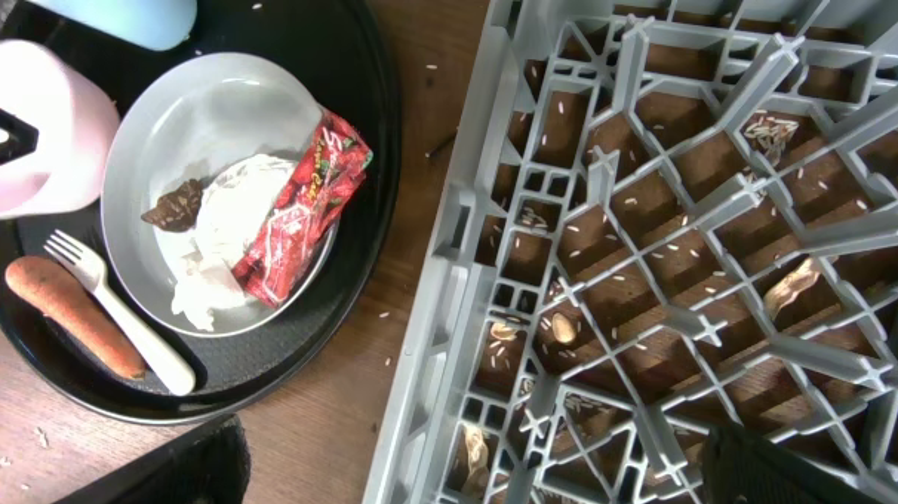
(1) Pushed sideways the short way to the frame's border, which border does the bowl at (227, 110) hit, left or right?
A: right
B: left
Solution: B
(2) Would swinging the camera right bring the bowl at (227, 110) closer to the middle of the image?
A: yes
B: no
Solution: B
